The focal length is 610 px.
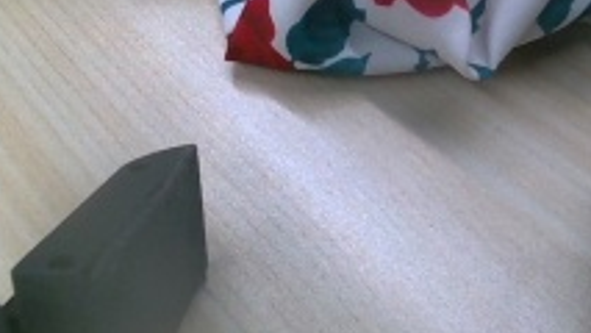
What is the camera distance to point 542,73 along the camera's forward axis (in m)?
0.115

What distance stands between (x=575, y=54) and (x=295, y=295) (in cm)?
7.4

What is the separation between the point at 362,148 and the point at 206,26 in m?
0.044

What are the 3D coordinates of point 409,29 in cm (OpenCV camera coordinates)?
(2.0, -2.5, 10.6)

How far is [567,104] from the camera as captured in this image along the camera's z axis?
0.111 m

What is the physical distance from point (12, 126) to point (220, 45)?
0.138ft

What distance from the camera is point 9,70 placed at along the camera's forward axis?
0.128 meters

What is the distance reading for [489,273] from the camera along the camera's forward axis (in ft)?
0.317

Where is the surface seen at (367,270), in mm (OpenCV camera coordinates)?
(12, 17, 100)

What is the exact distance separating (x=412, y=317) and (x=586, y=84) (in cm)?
5.8

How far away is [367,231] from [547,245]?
0.030 meters

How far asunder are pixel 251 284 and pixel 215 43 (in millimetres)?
52

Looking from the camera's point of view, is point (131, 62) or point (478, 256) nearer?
point (478, 256)

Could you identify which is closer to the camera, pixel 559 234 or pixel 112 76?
pixel 559 234

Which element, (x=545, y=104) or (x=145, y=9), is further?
(x=145, y=9)

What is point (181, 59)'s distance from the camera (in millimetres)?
125

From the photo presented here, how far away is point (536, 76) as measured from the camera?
0.114 metres

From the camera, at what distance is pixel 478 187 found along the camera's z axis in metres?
0.104

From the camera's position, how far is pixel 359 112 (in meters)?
0.115

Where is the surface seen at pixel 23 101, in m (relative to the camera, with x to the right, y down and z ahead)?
(-0.052, -0.013, 0.124)

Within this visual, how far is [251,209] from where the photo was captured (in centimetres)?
10.7
